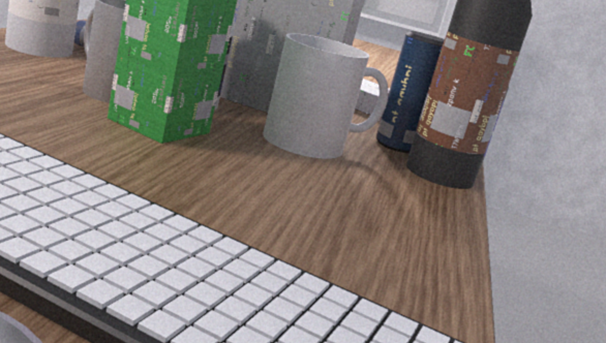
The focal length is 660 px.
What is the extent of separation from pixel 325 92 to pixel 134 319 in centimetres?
37.0

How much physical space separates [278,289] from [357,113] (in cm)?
53.9

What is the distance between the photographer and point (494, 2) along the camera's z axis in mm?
621

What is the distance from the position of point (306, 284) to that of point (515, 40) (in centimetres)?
37.5

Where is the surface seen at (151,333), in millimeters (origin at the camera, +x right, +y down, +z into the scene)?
(-71, 76, 315)

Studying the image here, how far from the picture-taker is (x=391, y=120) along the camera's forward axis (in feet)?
2.462

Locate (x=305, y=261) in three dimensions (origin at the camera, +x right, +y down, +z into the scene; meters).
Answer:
(0.002, 0.062, 0.452)

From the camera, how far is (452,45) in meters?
0.652

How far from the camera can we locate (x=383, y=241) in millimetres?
515

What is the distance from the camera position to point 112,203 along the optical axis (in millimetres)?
426

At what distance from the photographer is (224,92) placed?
78.8cm

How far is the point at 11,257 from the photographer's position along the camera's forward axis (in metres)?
0.344

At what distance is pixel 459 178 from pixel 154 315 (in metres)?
0.430

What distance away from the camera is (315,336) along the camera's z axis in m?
0.345

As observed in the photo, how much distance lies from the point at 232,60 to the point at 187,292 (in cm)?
46.7

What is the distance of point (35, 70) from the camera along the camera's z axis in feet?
2.338

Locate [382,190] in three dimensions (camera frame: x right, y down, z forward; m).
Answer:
(0.075, 0.018, 0.624)
